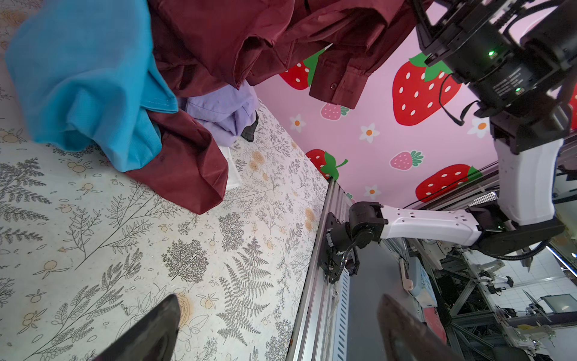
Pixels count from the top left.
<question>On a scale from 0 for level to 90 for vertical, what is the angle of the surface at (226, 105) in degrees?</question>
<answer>46 degrees.</answer>
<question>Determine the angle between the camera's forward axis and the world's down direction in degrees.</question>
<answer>59 degrees.</answer>
